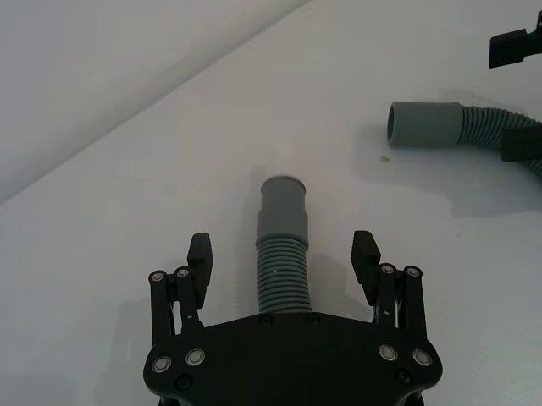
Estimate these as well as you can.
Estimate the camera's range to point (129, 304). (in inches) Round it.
~6 inches.

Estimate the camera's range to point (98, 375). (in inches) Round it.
~5 inches.

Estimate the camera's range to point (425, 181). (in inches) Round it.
~8 inches.

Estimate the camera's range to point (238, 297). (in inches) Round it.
~6 inches.

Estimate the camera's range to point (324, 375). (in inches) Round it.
~3 inches.

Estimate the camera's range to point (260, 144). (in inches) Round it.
~8 inches.

